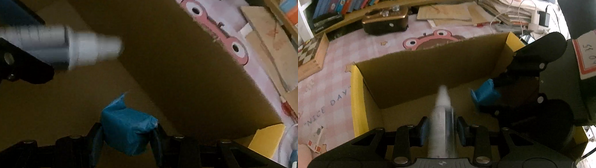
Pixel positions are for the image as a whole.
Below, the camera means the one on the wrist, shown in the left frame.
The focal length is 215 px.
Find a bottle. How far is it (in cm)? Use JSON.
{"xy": [57, 47], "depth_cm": 12.9}
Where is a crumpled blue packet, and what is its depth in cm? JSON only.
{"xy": [126, 130], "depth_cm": 12.7}
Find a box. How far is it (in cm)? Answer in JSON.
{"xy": [155, 38], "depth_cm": 16.6}
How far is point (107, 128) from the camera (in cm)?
13.8
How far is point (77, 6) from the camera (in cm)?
23.1
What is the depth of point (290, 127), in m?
0.279
